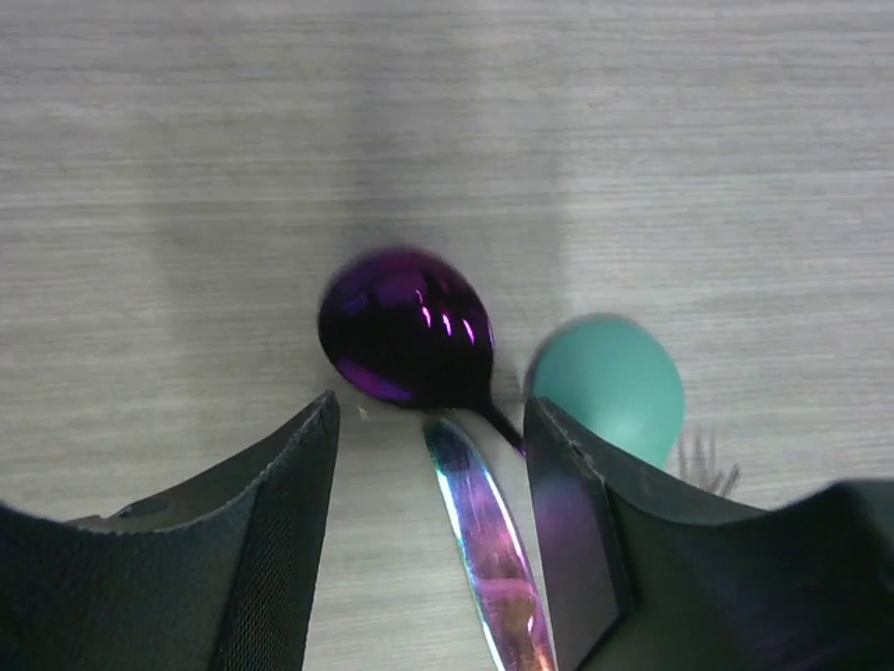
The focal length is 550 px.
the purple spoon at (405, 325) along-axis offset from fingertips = 1.1 centimeters.
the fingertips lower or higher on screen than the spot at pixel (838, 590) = Higher.
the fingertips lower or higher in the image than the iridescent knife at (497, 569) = Higher.
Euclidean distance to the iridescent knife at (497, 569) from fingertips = 5.9 centimeters.
